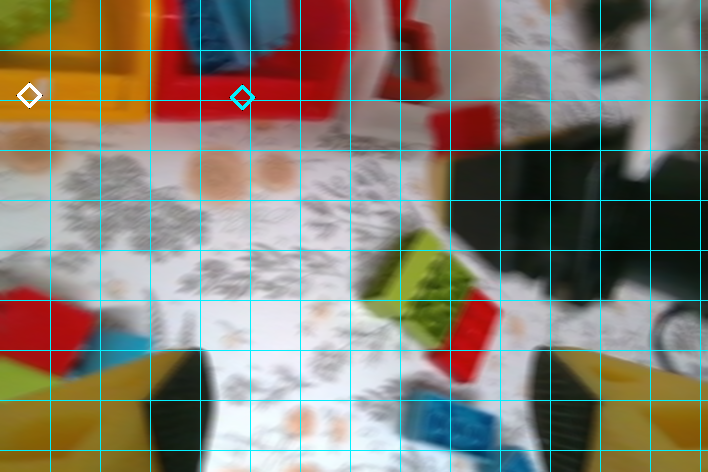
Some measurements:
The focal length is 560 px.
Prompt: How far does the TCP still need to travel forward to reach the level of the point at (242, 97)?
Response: 10.2 inches

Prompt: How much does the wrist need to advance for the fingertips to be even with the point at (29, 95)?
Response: 7.9 inches

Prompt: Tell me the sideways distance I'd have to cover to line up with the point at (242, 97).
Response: 3.0 inches to the left

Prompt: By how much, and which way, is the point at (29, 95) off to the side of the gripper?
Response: 6.8 inches to the left

